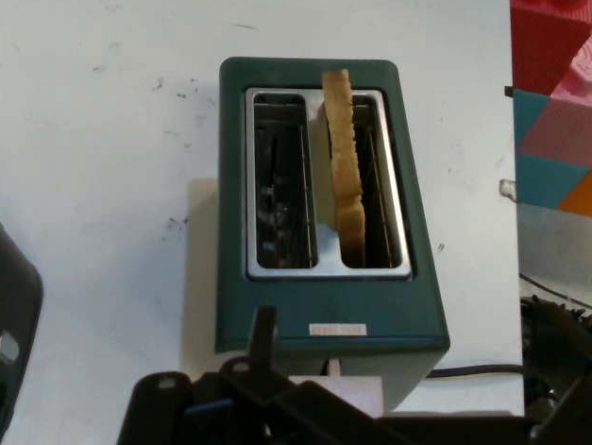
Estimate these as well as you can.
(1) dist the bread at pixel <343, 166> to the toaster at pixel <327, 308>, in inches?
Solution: 3.0 in
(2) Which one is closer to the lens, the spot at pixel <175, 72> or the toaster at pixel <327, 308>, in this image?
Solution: the toaster at pixel <327, 308>
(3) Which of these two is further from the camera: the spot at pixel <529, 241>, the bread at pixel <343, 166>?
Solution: the spot at pixel <529, 241>
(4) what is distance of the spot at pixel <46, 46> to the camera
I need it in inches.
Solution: 23.2 in
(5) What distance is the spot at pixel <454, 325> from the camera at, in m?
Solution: 0.474 m
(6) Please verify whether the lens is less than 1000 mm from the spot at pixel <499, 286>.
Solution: yes
